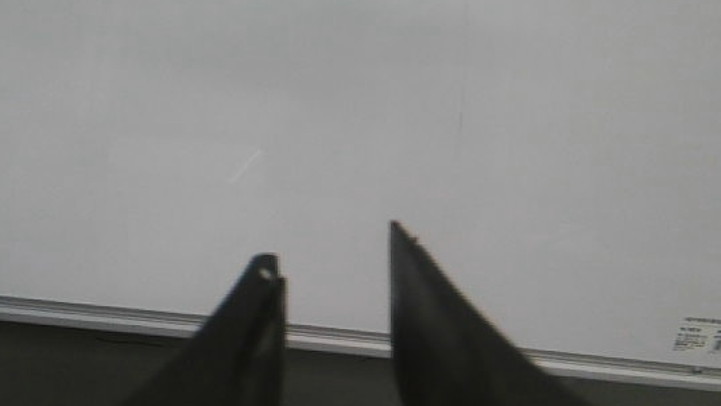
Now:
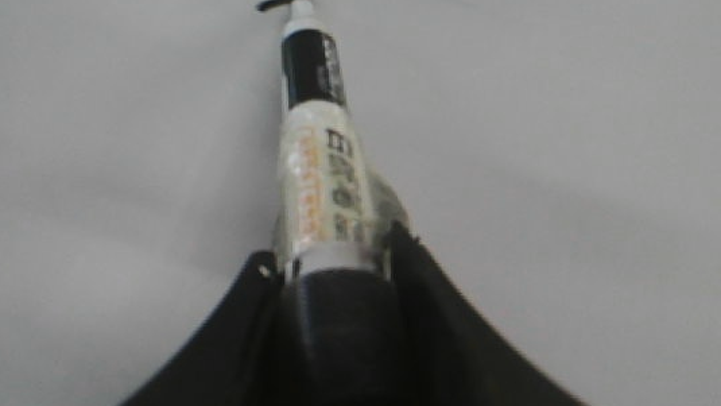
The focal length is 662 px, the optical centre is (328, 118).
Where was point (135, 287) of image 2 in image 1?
[30, 22]
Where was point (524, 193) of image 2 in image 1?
out of view
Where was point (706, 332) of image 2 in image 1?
out of view
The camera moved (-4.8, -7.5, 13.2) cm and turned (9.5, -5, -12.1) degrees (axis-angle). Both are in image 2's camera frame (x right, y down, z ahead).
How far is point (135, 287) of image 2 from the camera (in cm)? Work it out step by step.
In image 1: (30, 22)
Lens distortion: small
With the camera's turn undone = (30, 22) rotated by (-9.5, 5, 12.1) degrees = (115, 82)
Disparity in y = 82 - 287 = -205 px
Pixels from centre = 82 - 118 = -36 px
Depth = (focal length * move down - pixels from centre * move ahead) / disparity = (662 * (-7.5) - (-36) * 13.2) / (-205) = (-4965 - (-475.2)) / (-205) = -4489.8 / (-205) = 21.9 cm
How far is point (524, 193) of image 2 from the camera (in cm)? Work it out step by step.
In image 1: out of view, so can't triangulate
Depth by eye ~ 19.3 cm
